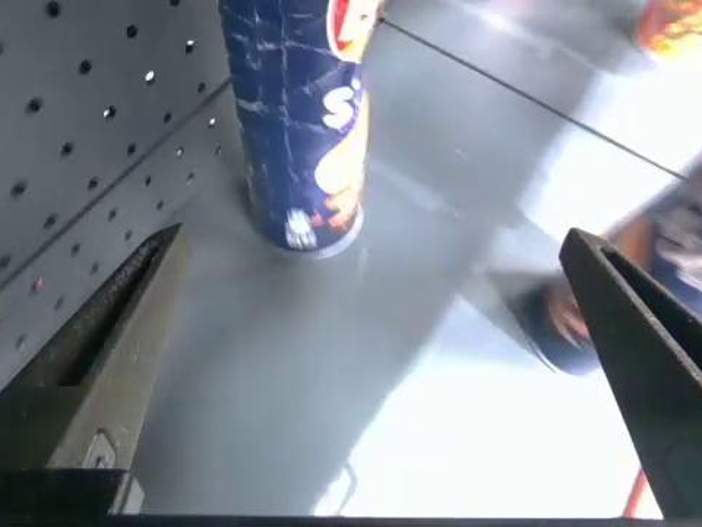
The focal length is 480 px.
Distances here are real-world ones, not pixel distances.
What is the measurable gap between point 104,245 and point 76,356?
192 millimetres

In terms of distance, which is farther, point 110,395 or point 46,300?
point 46,300

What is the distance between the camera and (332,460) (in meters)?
0.236

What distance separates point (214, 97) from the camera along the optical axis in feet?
0.863

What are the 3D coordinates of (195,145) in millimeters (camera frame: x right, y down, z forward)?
(-88, -66, 270)

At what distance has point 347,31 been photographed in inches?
5.91

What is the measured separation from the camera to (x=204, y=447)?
0.763 ft

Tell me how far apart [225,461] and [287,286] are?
0.097 metres

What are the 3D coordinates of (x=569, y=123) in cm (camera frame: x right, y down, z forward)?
(15.8, -10.1, 35.4)

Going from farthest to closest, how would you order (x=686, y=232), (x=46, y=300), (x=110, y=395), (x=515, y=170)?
(x=515, y=170), (x=46, y=300), (x=686, y=232), (x=110, y=395)

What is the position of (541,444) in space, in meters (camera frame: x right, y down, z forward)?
(0.098, 0.093, 0.250)

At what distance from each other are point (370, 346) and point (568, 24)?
33.0 centimetres

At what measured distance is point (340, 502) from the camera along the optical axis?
0.228 m

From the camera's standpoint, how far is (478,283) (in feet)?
0.941

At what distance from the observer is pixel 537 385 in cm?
26.3

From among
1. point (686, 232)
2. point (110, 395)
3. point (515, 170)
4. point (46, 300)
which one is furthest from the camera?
point (515, 170)

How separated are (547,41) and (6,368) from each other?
0.434m

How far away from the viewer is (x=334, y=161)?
0.205 metres

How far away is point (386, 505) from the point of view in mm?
229

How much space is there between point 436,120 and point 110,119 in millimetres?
214

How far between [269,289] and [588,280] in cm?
19.1

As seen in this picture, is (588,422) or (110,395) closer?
(110,395)

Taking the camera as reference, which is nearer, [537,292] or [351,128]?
[351,128]
